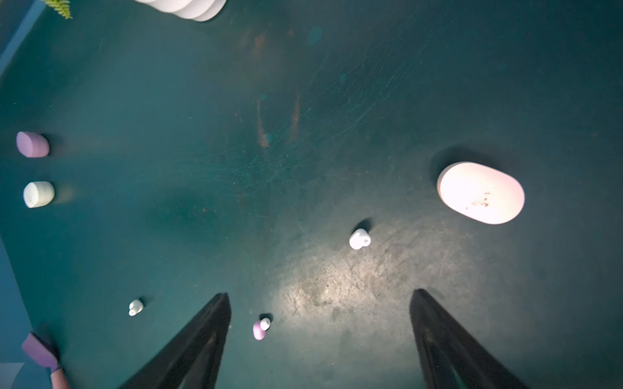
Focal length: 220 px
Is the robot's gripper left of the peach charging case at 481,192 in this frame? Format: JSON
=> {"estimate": true}
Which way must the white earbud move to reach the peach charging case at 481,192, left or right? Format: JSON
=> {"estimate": "right"}
